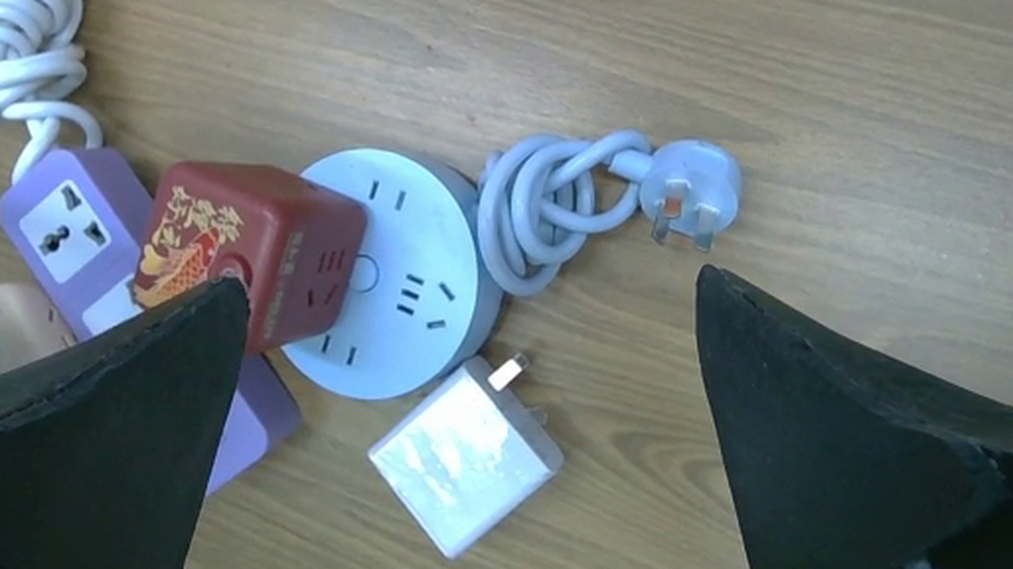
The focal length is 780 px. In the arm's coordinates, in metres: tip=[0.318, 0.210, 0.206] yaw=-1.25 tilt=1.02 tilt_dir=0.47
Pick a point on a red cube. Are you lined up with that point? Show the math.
Red cube: at (257, 224)
Spot straight below the gripper: (589, 289)
Error right in the picture ≈ -0.097 m
Error up in the picture ≈ 0.023 m
Picture right, in the arm's axes = (cos(yaw), sin(yaw)) = (cos(-1.25), sin(-1.25)) = (0.315, -0.949)
Picture up, in the arm's axes = (-sin(yaw), cos(yaw)) = (0.949, 0.315)
Move = error right * picture right + error up * picture up = -0.097 * (0.315, -0.949) + 0.023 * (0.949, 0.315) = (-0.009, 0.099) m
Goal = tip + move = (0.318, 0.210) + (-0.009, 0.099) = (0.309, 0.309) m
Length of the move = sqrt((-0.009)^2 + 0.099^2) = 0.099 m
Lined up (within 0.02 m)? 0.099 >= 0.02, so no
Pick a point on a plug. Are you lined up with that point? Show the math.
Plug: at (472, 451)
Spot straight below the gripper: (589, 289)
Error right in the picture ≈ -0.044 m
Error up in the picture ≈ -0.061 m
Picture right, in the arm's axes = (cos(yaw), sin(yaw)) = (cos(-1.25), sin(-1.25)) = (0.315, -0.949)
Picture up, in the arm's axes = (-sin(yaw), cos(yaw)) = (0.949, 0.315)
Move = error right * picture right + error up * picture up = -0.044 * (0.315, -0.949) + (-0.061) * (0.949, 0.315) = (-0.072, 0.023) m
Goal = tip + move = (0.318, 0.210) + (-0.072, 0.023) = (0.246, 0.233) m
Length of the move = sqrt((-0.072)^2 + 0.023^2) = 0.076 m
Lined up (within 0.02 m)? 0.076 >= 0.02, so no
